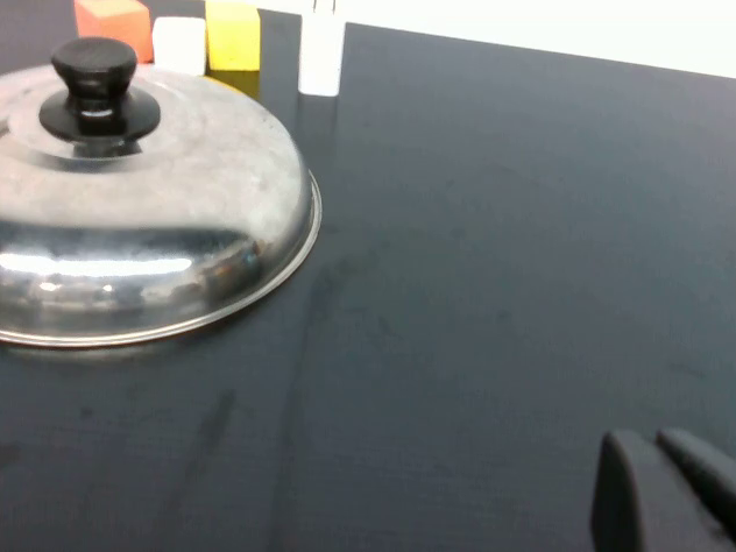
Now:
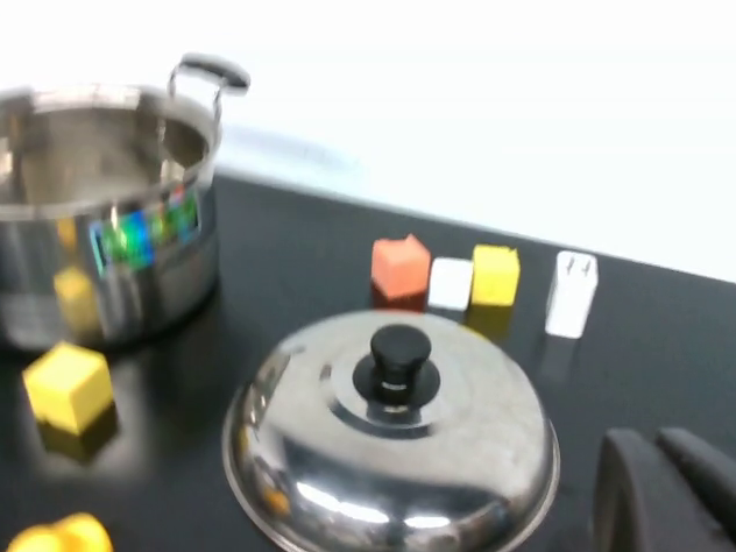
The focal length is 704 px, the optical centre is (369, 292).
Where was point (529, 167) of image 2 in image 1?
out of view
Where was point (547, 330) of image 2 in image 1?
[301, 90]
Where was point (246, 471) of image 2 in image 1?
out of view
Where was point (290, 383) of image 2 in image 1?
out of view
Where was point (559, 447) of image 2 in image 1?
[319, 191]
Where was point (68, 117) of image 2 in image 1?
out of view
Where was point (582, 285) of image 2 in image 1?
[331, 25]
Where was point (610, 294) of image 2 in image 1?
[366, 55]
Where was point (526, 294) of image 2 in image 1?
[274, 58]
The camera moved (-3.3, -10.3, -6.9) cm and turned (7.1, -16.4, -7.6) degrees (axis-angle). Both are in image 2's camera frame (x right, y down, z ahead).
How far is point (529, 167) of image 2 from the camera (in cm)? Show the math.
Same point in image 1: out of view, so can't triangulate
Depth by eye ≈ 66.1 cm
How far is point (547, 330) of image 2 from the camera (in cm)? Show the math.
Same point in image 1: (301, 90)
Lens distortion: small
Corrected for the turn = (301, 90) rotated by (-7.1, 16.4, 7.6) degrees = (525, 185)
Parallax in y = 185 - 330 = -145 px
Pixels from centre = 185 - 292 = -107 px
Depth = (focal length × move down - pixels from centre × move ahead) / parallax = (704 × (-10.3) - (-107) × (-6.9)) / (-145) = (-7251.2 - 738.3) / (-145) = -7989.5 / (-145) = 55.1 cm
